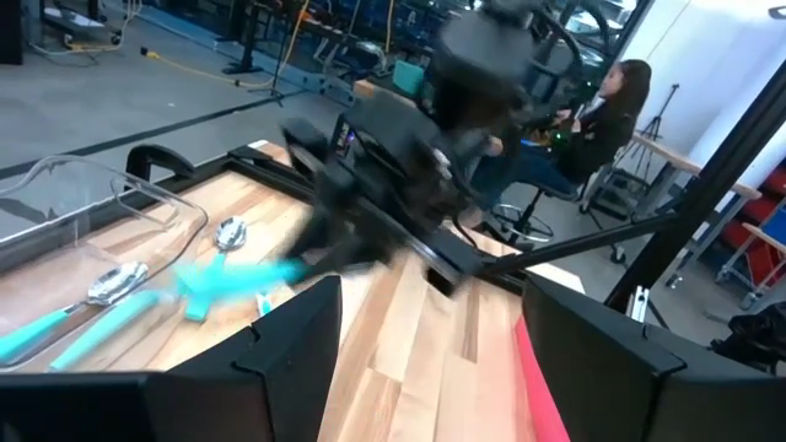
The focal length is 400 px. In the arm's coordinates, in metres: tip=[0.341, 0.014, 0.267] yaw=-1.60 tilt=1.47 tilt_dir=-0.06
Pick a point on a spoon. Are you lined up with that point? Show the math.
Spoon: at (33, 337)
Spot straight below the gripper: below the image
Error right in the image ≈ -0.233 m
Error up in the image ≈ 0.162 m
Image right, in the arm's axes = (cos(yaw), sin(yaw)) = (cos(-1.60), sin(-1.60)) = (-0.029, -1.000)
Image up, in the arm's axes = (-sin(yaw), cos(yaw)) = (1.000, -0.029)
Move = error right * image right + error up * image up = -0.233 * (-0.029, -1.000) + 0.162 * (1.000, -0.029) = (0.169, 0.228) m
Target = tip + move = (0.341, 0.014) + (0.169, 0.228) = (0.510, 0.242) m
Distance to move = sqrt(0.169^2 + 0.228^2) = 0.284 m
Lined up (within 0.02 m)? 0.284 >= 0.02, so no
